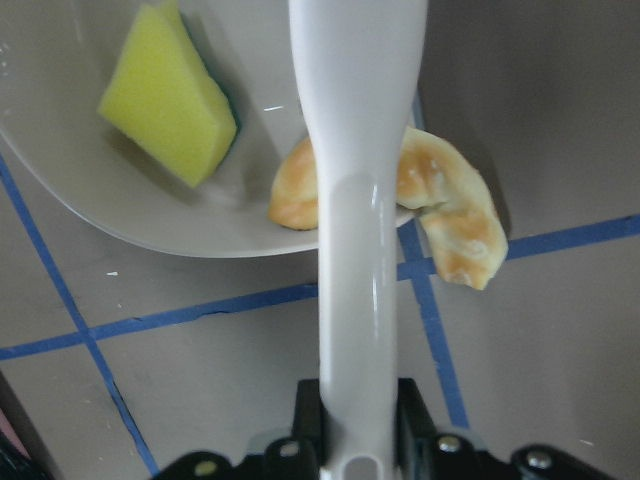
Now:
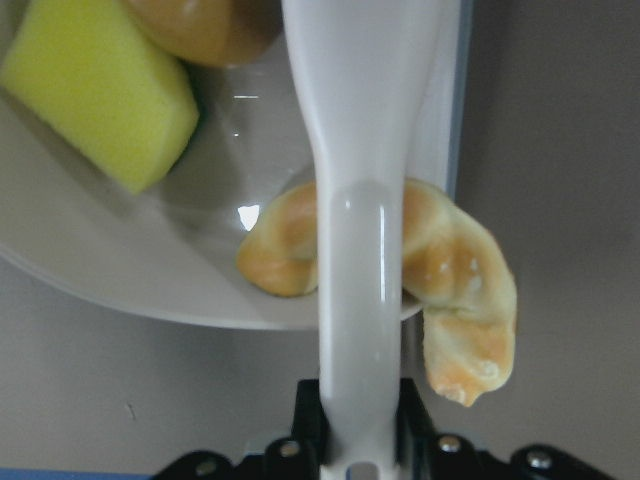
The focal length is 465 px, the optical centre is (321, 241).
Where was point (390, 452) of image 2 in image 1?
moved
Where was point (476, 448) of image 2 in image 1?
on the gripper
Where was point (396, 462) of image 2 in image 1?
moved
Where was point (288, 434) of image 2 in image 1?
on the gripper
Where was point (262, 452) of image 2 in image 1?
on the gripper
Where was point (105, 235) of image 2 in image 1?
hidden
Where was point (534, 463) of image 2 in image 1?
on the gripper
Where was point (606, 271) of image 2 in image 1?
out of view
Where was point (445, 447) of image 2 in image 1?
on the gripper
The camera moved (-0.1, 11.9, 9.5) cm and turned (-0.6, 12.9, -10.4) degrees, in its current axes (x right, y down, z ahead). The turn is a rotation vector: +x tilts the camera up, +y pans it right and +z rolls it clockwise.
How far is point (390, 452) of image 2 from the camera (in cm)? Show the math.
In image 1: it moved, so can't triangulate
Depth by eye ≈ 13.5 cm
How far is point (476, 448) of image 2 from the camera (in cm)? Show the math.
In image 1: it moves with the camera, so can't triangulate
Depth by eye ≈ 11.4 cm
